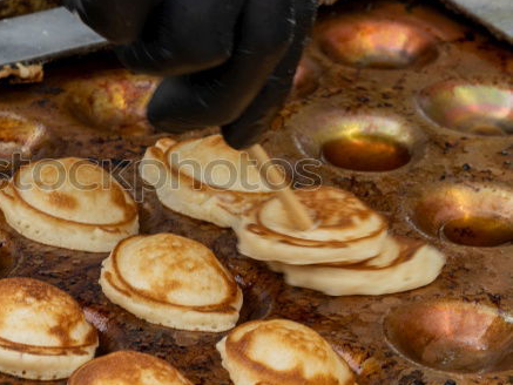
Prompt: What's the depth to pixel (491, 129)?
A: 167.8 centimeters
B: 16.4 centimeters
C: 77.3 centimeters
D: 35.6 centimeters
Response: C

Prompt: From where this photo was taken, how far away is the small pancake seen at (372, 271)?
A: 149.0 centimeters
B: 68.5 centimeters
C: 323.8 centimeters
Response: B

Prompt: is pixel (29, 66) more distant from the lens than pixel (260, 362)
A: No
B: Yes
Response: B

Prompt: does pixel (310, 248) exceed 120 centimeters in distance from the camera
A: Yes
B: No
Response: B

